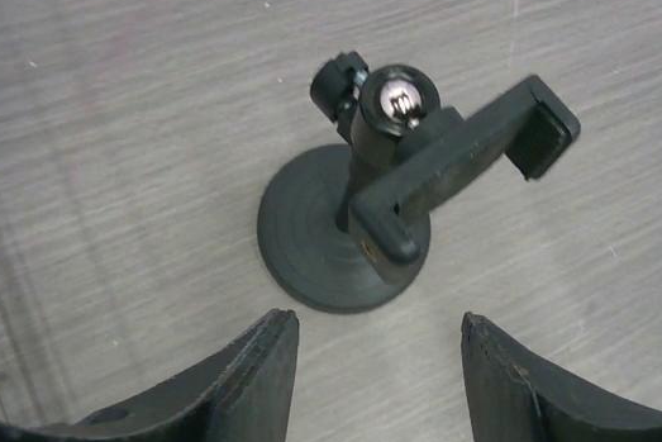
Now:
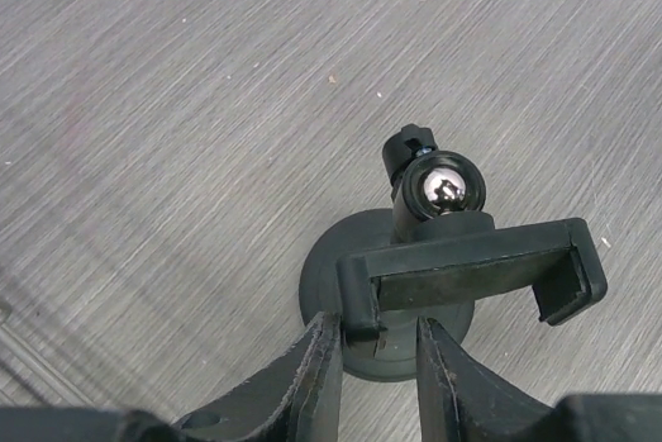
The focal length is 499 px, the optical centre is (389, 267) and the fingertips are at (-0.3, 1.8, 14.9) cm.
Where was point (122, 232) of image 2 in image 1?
[103, 181]
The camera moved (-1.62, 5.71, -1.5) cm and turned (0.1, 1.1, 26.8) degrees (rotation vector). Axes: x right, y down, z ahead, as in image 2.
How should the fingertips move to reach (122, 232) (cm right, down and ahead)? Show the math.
In image 1: (103, 181)
Lens distortion: small
With the camera's turn undone = (103, 181) rotated by (-0.1, -1.1, -26.8) degrees = (82, 323)
Shift in y = 323 - 232 = 91 px
Pixels from centre = 323 - 267 = 56 px
Depth = (focal length * move down - pixels from centre * move ahead) / shift = (499 * 5.71 - 56 * (-1.5)) / 91 = (2849.29 - (-84)) / 91 = 2933.29 / 91 = 32.2 cm
Right of the camera ≈ -17.5 cm
Down from the camera ≈ -2.3 cm
From the fingertips = (right, down, depth) - fingertips = (-17.5, -2.3, 32.2) - (-0.3, 1.8, 14.9) = (-17.2, -4.1, 17.3) cm
Is that point where the fingertips would close? no
